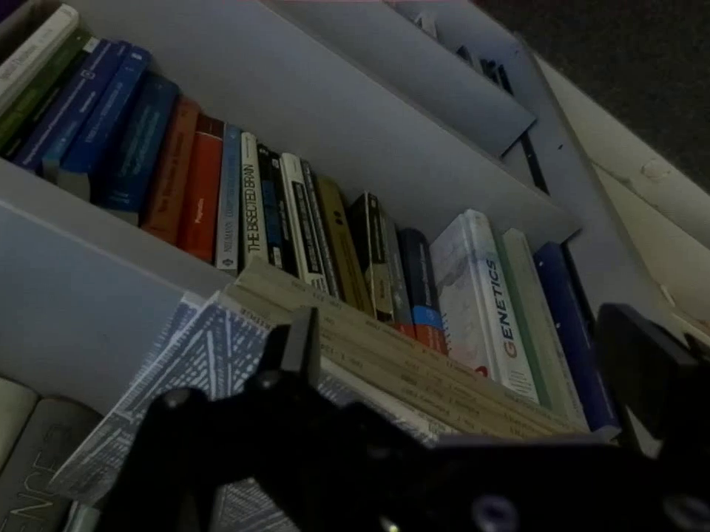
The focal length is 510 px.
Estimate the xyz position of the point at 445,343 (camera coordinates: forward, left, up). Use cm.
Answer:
(55.6, -10.0, -8.6)

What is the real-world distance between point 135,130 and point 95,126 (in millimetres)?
53

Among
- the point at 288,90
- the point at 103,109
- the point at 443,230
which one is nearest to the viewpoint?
the point at 103,109

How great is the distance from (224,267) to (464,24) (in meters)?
0.98

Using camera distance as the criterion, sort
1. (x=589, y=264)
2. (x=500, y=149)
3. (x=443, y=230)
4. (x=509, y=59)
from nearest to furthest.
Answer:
(x=589, y=264)
(x=443, y=230)
(x=500, y=149)
(x=509, y=59)

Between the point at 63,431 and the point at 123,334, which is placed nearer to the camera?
the point at 123,334

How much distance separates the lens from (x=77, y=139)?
42.6cm

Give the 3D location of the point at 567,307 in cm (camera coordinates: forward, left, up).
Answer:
(57.8, -24.4, -4.8)

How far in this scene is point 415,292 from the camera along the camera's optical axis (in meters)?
0.59

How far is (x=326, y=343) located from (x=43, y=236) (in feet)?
0.44

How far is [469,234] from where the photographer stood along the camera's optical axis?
0.61 meters

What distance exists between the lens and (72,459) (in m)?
0.24

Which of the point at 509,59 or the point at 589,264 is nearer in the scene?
the point at 589,264

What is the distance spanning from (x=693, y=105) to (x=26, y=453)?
5.152 feet

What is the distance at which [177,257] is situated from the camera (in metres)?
0.25

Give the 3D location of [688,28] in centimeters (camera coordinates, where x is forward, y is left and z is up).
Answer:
(119.9, -79.5, 56.7)

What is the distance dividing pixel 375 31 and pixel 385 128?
0.34m

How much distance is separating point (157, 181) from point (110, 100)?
0.09m

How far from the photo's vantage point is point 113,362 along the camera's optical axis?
277 millimetres

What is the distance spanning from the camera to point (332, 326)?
0.727 feet

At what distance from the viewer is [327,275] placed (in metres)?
0.51

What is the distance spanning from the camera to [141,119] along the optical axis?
0.51 m

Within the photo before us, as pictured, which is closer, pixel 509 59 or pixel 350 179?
pixel 350 179
